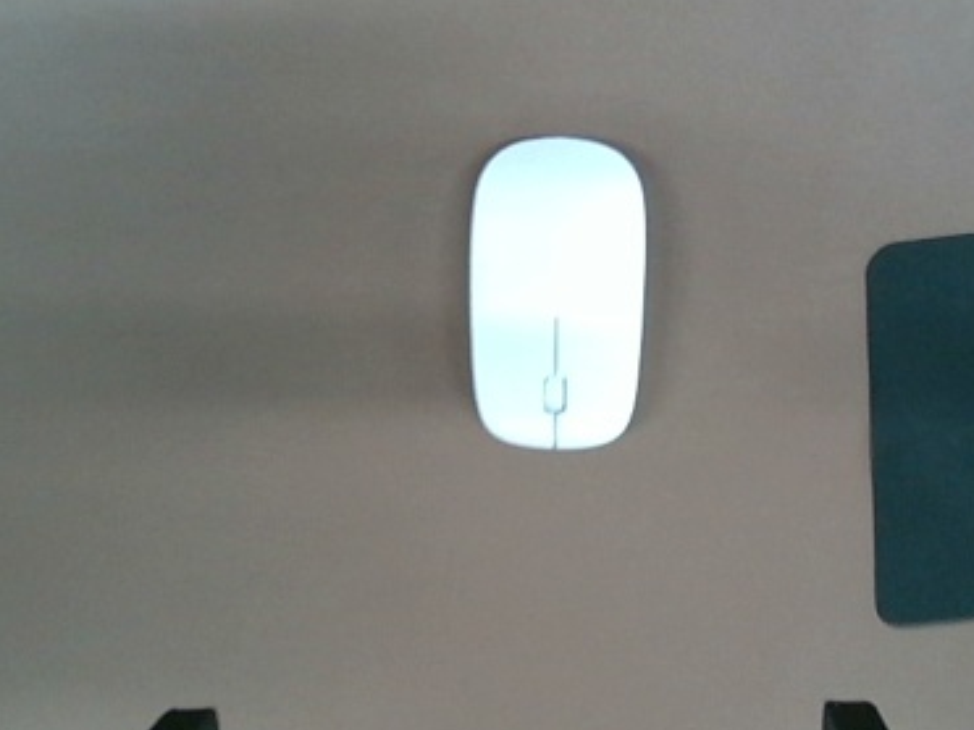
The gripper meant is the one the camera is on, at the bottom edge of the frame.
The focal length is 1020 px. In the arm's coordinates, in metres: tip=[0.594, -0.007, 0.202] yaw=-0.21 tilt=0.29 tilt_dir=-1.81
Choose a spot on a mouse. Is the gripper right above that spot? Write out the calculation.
Mouse: at (557, 263)
Where the gripper would land: (565, 304)
Gap right in the image: about -0.002 m
Gap up in the image: about 0.015 m
Image right, in the arm's axes = (cos(yaw), sin(yaw)) = (cos(-0.21), sin(-0.21)) = (0.978, -0.208)
Image up, in the arm's axes = (-sin(yaw), cos(yaw)) = (0.208, 0.978)
Move = gap right * image right + gap up * image up = -0.002 * (0.978, -0.208) + 0.015 * (0.208, 0.978) = (0.001, 0.015) m
Goal = tip + move = (0.594, -0.007) + (0.001, 0.015) = (0.595, 0.008) m
Distance to move = sqrt(0.001^2 + 0.015^2) = 0.015 m
Lined up (within 0.02 m)? 0.015 < 0.02, so yes
